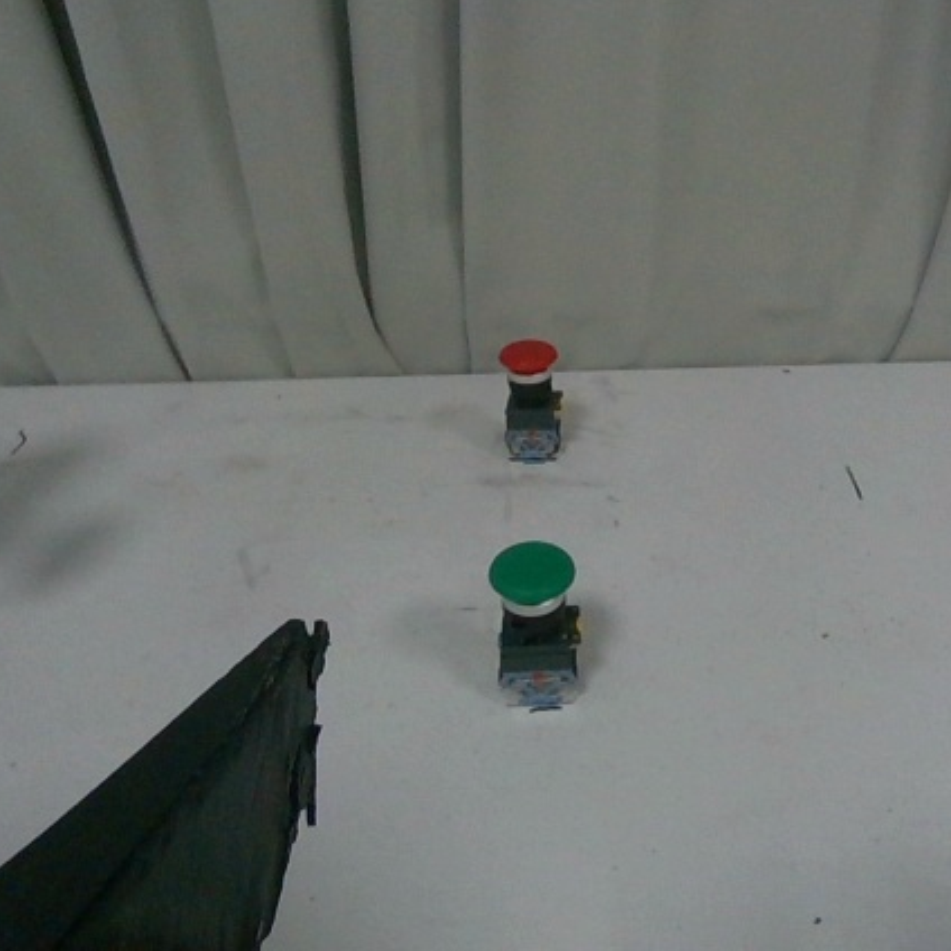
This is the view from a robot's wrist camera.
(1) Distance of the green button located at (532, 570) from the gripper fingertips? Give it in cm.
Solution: roughly 29.5 cm
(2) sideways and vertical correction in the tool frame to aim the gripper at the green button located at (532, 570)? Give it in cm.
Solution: left 2.8 cm, then down 18.2 cm
